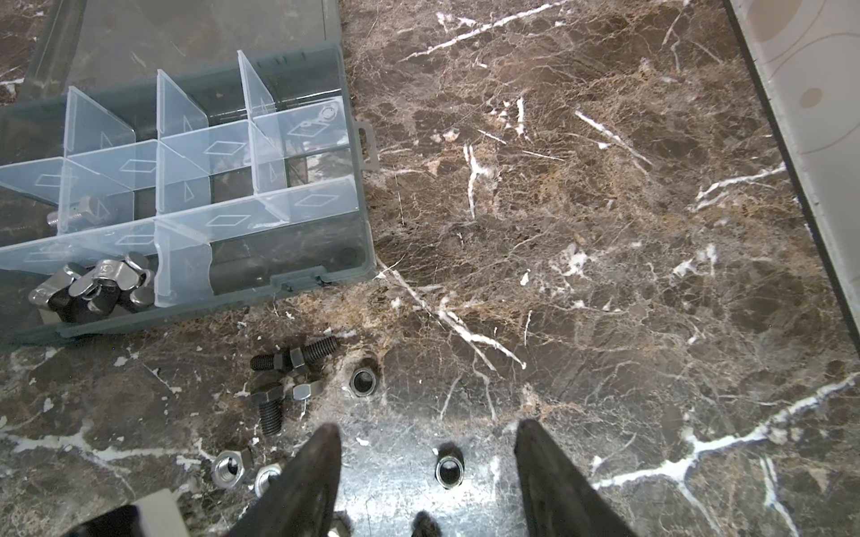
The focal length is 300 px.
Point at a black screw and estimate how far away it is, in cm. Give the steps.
Location: (267, 396)
Opposite edges: (264, 385), (279, 431)
Size in the image = √((279 - 264)² + (431 - 385)²) = 48 px
Actual size ≈ 3.6 cm
Depth = focal length · actual size / size in the image = 300 · 3.6 / 48 = 22.5 cm
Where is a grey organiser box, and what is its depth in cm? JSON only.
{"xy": [204, 170], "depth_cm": 28.1}
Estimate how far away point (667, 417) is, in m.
0.236
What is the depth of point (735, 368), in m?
0.242
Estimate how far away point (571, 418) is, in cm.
23.8
